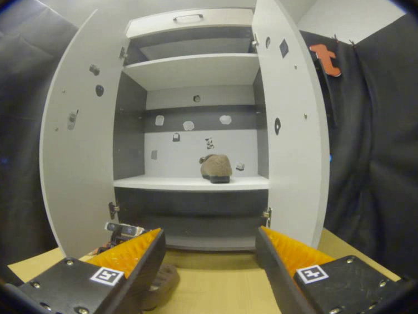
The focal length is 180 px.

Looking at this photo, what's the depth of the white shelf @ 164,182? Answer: Roughly 522 mm
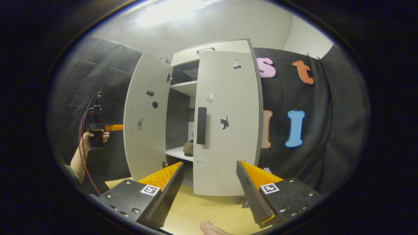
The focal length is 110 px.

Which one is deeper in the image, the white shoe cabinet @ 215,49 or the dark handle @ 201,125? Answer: The white shoe cabinet
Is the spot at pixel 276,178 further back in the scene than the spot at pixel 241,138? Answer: No
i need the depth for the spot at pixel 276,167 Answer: Roughly 640 mm
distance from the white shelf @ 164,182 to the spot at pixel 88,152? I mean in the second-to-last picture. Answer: Roughly 245 mm
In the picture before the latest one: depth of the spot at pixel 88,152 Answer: Roughly 382 mm
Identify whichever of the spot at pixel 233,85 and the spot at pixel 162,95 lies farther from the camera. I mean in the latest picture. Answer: The spot at pixel 162,95
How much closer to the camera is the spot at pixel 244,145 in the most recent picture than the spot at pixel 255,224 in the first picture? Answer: 210 mm
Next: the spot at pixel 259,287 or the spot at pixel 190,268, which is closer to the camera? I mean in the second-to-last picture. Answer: The spot at pixel 259,287
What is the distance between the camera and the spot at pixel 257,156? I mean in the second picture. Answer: Roughly 367 mm
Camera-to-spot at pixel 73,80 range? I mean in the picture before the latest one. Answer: Roughly 293 mm
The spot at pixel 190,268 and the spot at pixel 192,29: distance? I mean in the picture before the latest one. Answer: Roughly 940 mm
